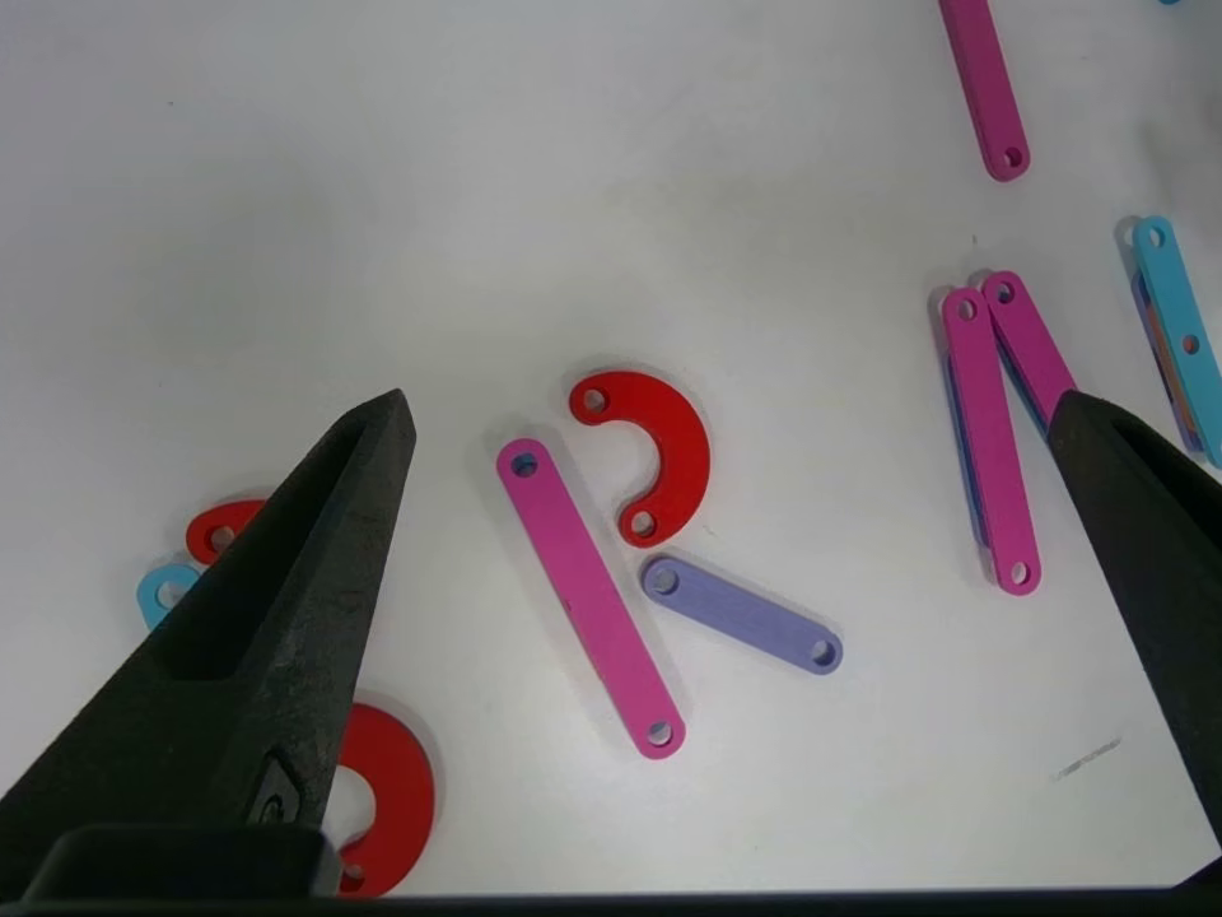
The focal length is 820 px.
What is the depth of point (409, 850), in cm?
29.0
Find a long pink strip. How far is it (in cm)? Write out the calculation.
Location: (973, 354)
Edges: (959, 289), (1020, 594)
Apparent span = √((1020 - 959)² + (594 - 289)²) = 311 px
Real span ≈ 13.1 cm
Distance = focal length × real span / apparent span = 820 × 13.1 / 311 = 34.5 cm
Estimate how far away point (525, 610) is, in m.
0.31
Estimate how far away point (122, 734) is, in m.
0.07
